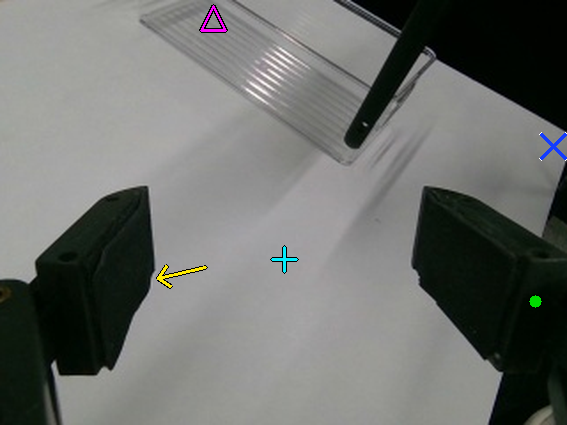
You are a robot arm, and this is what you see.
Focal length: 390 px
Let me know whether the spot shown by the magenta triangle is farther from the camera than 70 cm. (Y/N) N
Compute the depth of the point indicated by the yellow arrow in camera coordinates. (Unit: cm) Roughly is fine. 23 cm from the camera.
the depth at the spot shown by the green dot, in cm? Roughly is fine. That's 7 cm.
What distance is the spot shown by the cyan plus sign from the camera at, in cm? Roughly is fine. Estimated at 26 cm.
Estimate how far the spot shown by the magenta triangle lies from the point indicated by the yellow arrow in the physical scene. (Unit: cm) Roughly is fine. I'd say 30 cm.
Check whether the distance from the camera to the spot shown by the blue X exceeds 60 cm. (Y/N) N
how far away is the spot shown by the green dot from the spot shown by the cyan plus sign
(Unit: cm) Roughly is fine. ~19 cm
